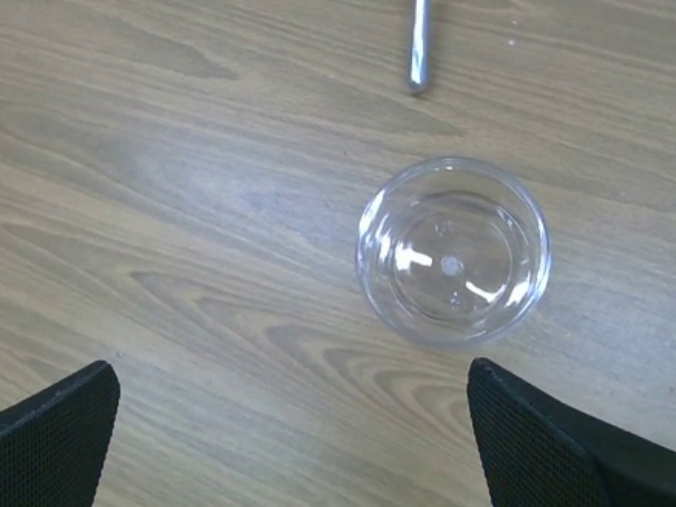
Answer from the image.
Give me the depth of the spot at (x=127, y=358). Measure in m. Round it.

around 0.35 metres

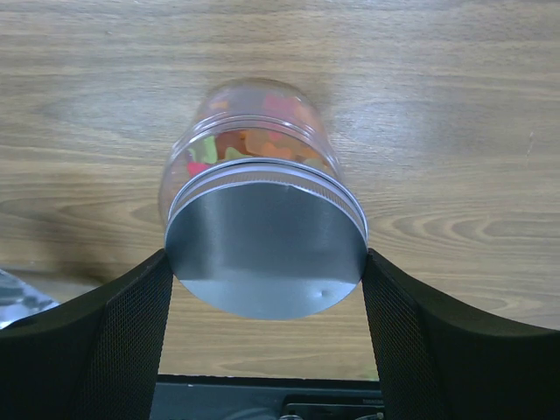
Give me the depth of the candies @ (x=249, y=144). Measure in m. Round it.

around 0.13 metres

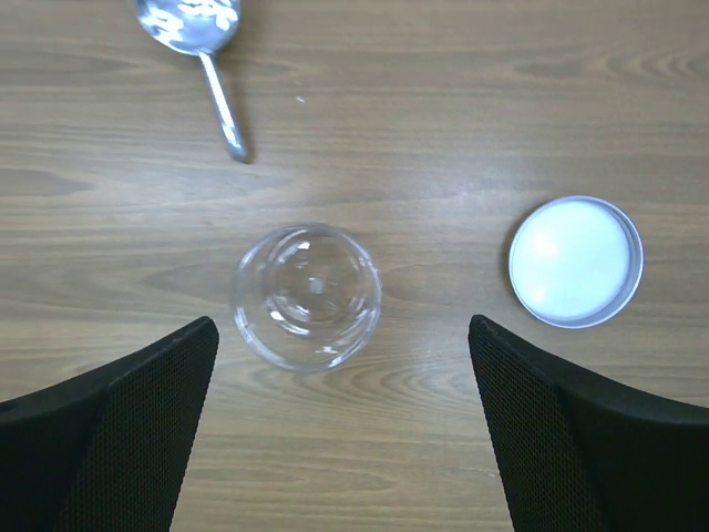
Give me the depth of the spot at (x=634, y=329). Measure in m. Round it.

around 0.29 metres

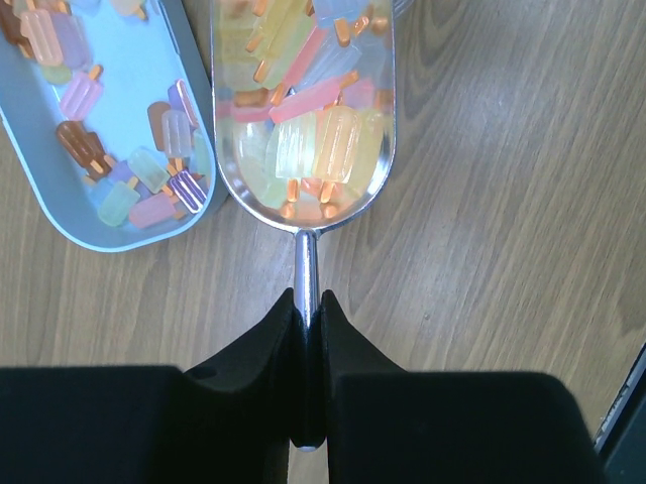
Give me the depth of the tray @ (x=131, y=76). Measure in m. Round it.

around 0.23 metres

